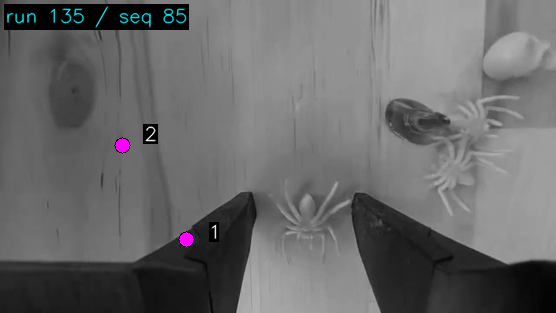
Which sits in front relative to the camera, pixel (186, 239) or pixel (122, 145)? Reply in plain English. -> The closer one is pixel (186, 239).
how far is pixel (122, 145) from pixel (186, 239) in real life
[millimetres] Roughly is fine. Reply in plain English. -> Best guess: 55 mm.
